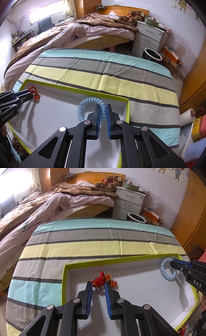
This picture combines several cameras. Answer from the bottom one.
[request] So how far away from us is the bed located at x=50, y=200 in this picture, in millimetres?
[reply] The camera is 430 millimetres from the bed located at x=50, y=200.
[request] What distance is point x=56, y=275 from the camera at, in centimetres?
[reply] Close to 13.7 centimetres.
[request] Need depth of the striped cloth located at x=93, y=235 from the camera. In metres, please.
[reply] Roughly 0.220 metres from the viewpoint.
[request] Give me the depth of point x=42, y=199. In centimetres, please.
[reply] Maybe 83.4 centimetres.
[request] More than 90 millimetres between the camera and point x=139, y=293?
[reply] Yep
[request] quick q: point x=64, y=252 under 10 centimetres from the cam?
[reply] Nope
